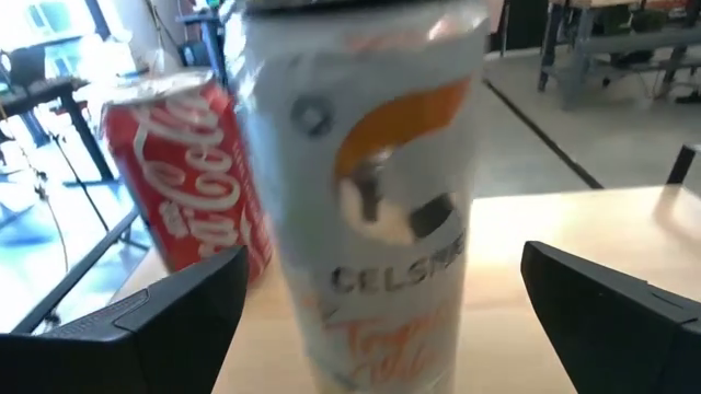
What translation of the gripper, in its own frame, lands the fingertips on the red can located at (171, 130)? Left by 91 mm / up by 31 mm / forward by 62 mm
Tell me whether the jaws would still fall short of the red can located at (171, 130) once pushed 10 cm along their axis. No
